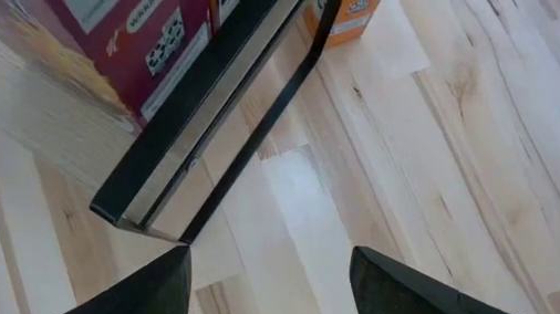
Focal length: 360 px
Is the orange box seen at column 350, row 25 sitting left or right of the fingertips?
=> Right
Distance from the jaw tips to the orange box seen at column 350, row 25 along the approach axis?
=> 235 mm
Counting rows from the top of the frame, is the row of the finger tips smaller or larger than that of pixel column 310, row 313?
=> Smaller
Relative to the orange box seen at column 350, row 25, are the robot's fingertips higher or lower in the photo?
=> Lower
